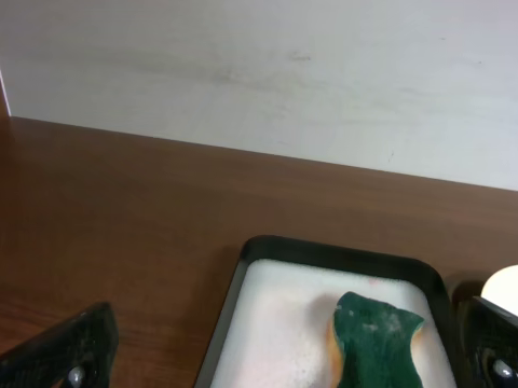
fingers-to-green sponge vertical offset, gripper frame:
Down 5.3 in
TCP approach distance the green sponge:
4.8 in
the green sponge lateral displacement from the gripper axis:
Right 2.4 in
